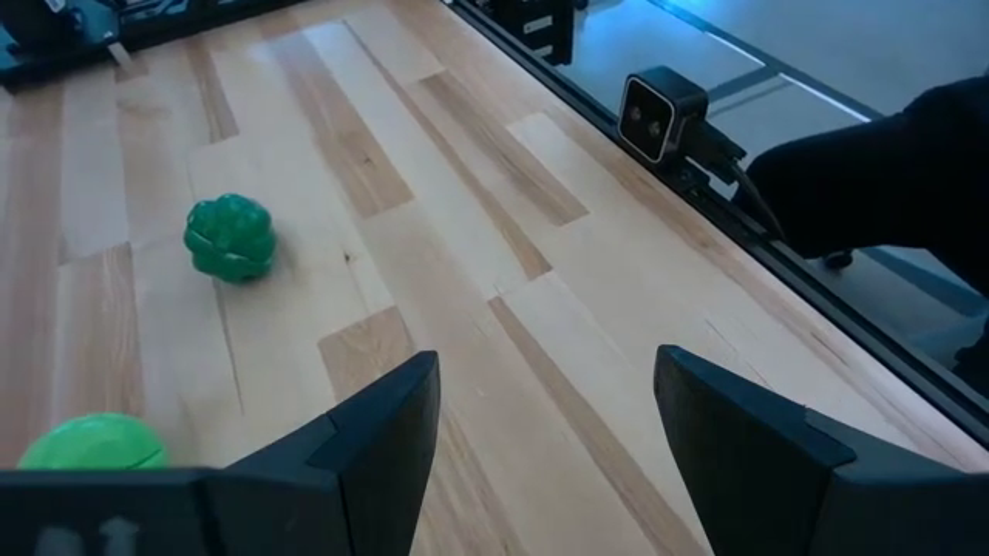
how much left or right till im lined up with the bright green toy vegetable at x=227, y=238
Measure in metres. Return JSON. Positive means left. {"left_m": 0.161}
Is the bright green toy fruit at x=104, y=440 positioned to the left or right of the gripper in this frame? Return JSON. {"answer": "left"}
Tell me the distance from the viewpoint to the bright green toy fruit at x=104, y=440. Measure in metres. Return JSON. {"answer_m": 0.200}
If we only count the gripper's forward direction, how far is the bright green toy vegetable at x=227, y=238 from the fingertips? Measure in metres. Return JSON. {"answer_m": 0.170}
